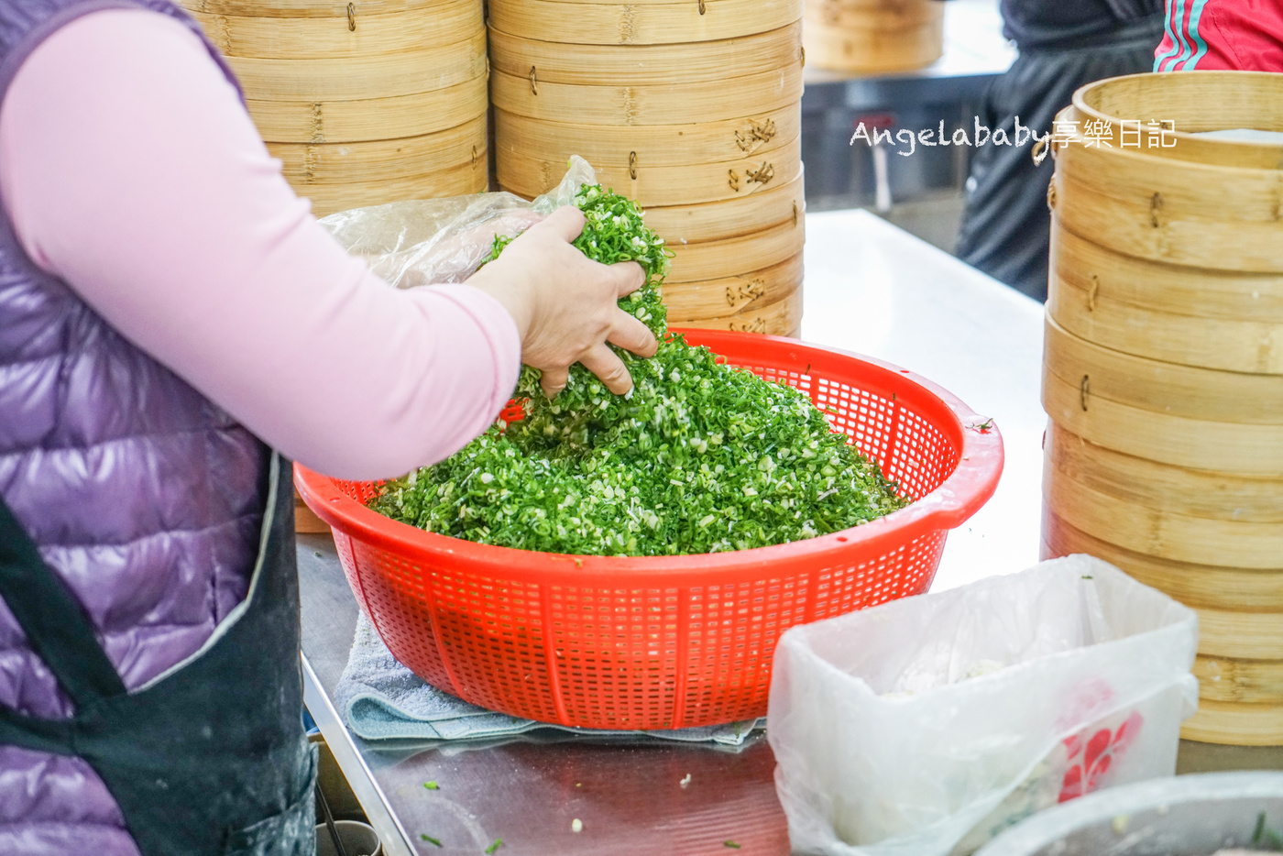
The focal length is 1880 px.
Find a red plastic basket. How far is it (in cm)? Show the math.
Pixel: (670, 602)
Edge pixels: (398, 653), (998, 468)
Apparent size = sqrt((998 - 398)^2 + (653 - 468)^2) = 628 px
True size ≈ 46.6 cm
Distance from the camera = focal length * true size / apparent size = 1880 * 46.6 / 628 = 139.5 cm
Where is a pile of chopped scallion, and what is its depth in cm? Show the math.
Pixel: (647, 447)
Edge pixels: (385, 486), (866, 458)
Apparent size = sqrt((866 - 385)^2 + (486 - 458)^2) = 482 px
True size ≈ 38.9 cm
Distance from the camera = focal length * true size / apparent size = 1880 * 38.9 / 482 = 151.7 cm
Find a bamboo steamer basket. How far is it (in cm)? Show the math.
Pixel: (647, 98)
Edge pixels: (493, 100), (801, 95)
Apparent size = sqrt((801 - 493)^2 + (100 - 95)^2) = 308 px
True size ≈ 28.7 cm
Distance from the camera = focal length * true size / apparent size = 1880 * 28.7 / 308 = 175.2 cm
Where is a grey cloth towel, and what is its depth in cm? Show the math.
Pixel: (451, 717)
Edge pixels: (335, 689), (740, 743)
Apparent size = sqrt((740 - 335)^2 + (743 - 689)^2) = 409 px
True size ≈ 31.7 cm
Distance from the camera = focal length * true size / apparent size = 1880 * 31.7 / 409 = 145.7 cm
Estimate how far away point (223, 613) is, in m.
1.204
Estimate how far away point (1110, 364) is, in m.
1.331
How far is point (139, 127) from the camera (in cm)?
103.1
